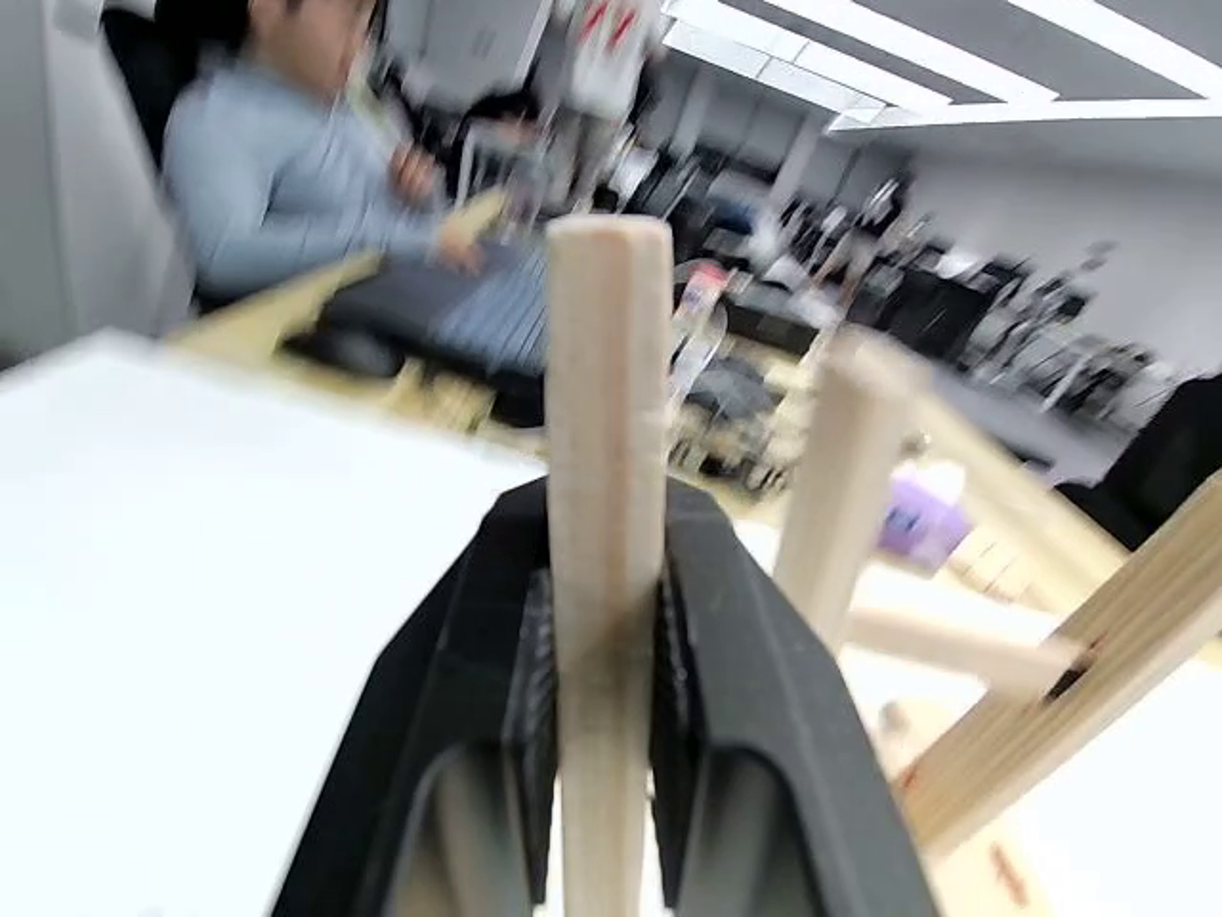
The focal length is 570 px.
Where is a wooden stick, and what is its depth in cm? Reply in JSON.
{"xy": [608, 383], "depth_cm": 6.3}
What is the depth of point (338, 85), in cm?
92.7
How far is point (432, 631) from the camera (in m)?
0.062
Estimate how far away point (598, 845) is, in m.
0.083
